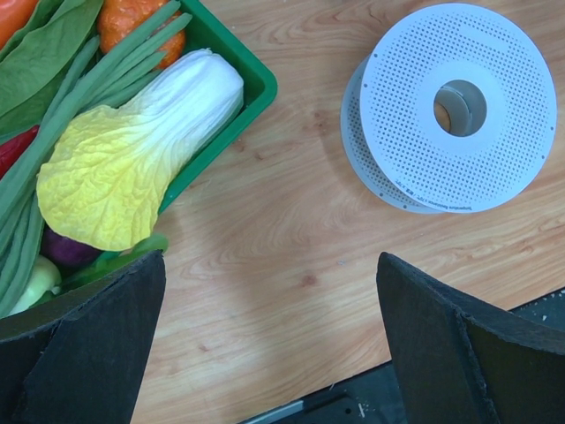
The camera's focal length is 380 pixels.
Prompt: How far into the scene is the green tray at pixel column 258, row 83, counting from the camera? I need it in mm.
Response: roughly 351 millimeters

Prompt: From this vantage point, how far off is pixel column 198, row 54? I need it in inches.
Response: roughly 13.2 inches

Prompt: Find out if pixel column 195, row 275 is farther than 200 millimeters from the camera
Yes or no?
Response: yes

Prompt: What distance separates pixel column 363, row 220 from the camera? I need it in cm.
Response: roughly 42.0 centimeters

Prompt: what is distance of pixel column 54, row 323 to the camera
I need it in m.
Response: roughly 0.077 meters

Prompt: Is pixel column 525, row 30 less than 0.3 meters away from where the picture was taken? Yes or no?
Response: no

